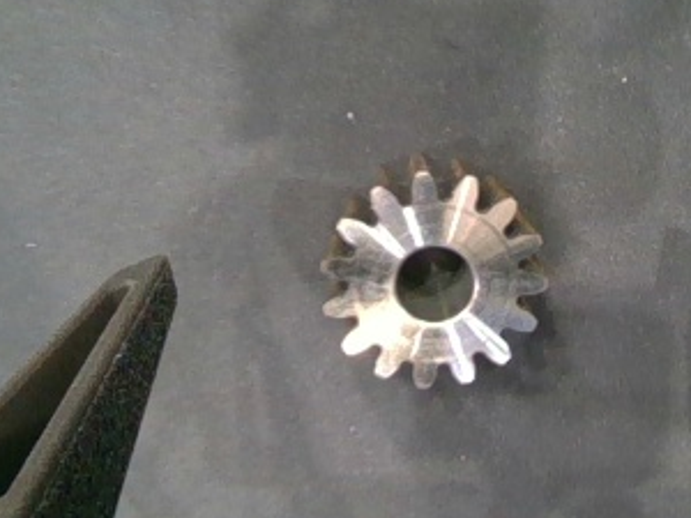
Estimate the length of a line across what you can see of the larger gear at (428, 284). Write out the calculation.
Physical size: about 3.7 cm
Endpoints: (377, 345), (502, 198)
Size in pixels = sqrt((502 - 377)^2 + (345 - 198)^2) = 193 px
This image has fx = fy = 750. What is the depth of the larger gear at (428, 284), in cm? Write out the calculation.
Depth = focal length * physical size / size in pixels = 750 * 3.7 / 193 = 14.4 cm
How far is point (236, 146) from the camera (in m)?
0.158
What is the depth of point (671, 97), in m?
0.157
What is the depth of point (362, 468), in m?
0.185
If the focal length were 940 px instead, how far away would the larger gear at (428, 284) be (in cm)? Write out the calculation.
Depth = focal length * physical size / size in pixels = 940 * 3.7 / 193 = 18.0 cm
